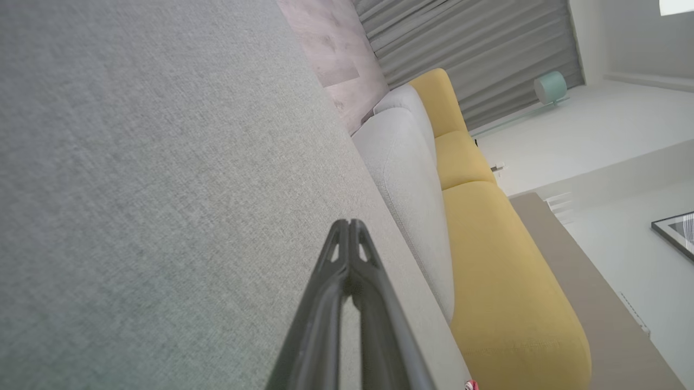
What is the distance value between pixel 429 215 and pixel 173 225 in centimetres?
73.9

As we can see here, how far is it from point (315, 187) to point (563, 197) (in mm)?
2031

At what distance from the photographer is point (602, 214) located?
1.601 m

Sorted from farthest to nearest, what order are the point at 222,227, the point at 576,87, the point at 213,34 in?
1. the point at 576,87
2. the point at 213,34
3. the point at 222,227

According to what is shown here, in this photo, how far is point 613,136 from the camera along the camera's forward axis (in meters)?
1.775

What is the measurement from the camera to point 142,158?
122 millimetres

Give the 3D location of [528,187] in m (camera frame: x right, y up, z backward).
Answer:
(1.231, 0.127, -1.769)

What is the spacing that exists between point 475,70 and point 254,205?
364.6 cm

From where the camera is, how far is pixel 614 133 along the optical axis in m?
1.812

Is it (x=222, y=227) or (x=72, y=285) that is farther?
(x=222, y=227)

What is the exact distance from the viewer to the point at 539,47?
280.4 centimetres

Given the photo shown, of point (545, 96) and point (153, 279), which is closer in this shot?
point (153, 279)

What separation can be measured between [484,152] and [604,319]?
1.991 m

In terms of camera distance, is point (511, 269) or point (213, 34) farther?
point (511, 269)

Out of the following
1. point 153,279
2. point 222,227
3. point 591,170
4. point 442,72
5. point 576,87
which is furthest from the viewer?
point 576,87

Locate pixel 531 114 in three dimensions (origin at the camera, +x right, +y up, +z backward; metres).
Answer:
(2.028, 1.016, -2.847)

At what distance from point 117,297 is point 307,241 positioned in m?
0.119

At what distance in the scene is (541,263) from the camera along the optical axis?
94.6 centimetres

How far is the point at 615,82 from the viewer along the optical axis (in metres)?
2.509

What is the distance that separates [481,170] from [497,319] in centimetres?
114.1

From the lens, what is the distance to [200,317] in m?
0.123

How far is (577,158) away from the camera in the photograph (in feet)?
5.803

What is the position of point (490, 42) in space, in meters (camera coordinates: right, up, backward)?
(1.605, 1.837, -2.891)
